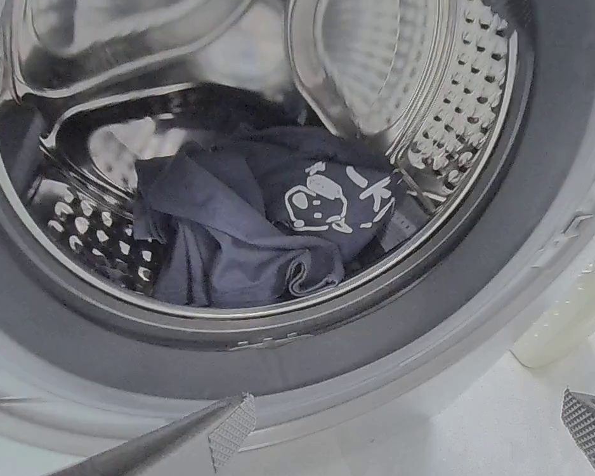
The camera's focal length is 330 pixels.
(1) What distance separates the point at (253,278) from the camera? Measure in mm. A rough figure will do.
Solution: 301 millimeters
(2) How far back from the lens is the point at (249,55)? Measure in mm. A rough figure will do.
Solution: 314 millimeters
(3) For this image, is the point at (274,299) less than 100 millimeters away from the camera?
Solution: no
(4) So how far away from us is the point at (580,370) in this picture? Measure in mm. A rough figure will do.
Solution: 585 millimeters
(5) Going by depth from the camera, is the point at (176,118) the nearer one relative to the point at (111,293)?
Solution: no
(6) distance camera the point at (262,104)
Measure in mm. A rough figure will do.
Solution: 355 millimeters
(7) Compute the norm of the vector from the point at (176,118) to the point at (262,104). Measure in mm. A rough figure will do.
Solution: 94 millimeters
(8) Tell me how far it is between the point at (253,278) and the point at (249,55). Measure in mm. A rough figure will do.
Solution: 218 millimeters
